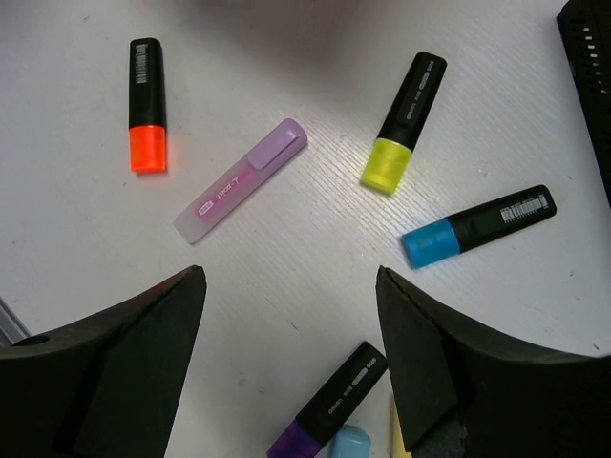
Operator: In this picture, how far from the camera is the orange highlighter near 147,91?
A) 11.1 inches
B) 5.1 inches
C) 23.8 inches
D) 2.4 inches
Robot: A)
Operator: So if I just push forward from here, do I pass within 2 inches of the purple highlighter near 287,138?
A) No
B) Yes
Robot: B)
Operator: Quick one: lateral offset from the jaws to the orange highlighter near 147,91?
A) left by 4.5 inches
B) right by 4.5 inches
Robot: A)
Operator: am i left of the yellow highlighter near 397,138
A) Yes
B) No
Robot: A)
Operator: What is the projected distance from the fingertips to the yellow highlighter near 397,138 along the approach direction?
A) 5.4 inches
B) 1.1 inches
C) 11.7 inches
D) 2.5 inches
Robot: A)
Operator: The purple highlighter near 287,138: how far in front of the fingers, along the direction the hand points?
A) 2.9 inches
B) 5.6 inches
C) 10.7 inches
Robot: B)
Operator: How far must I translate sideways so my jaws align with the blue highlighter near 353,443?
A) left by 1.5 inches
B) right by 1.5 inches
Robot: B)
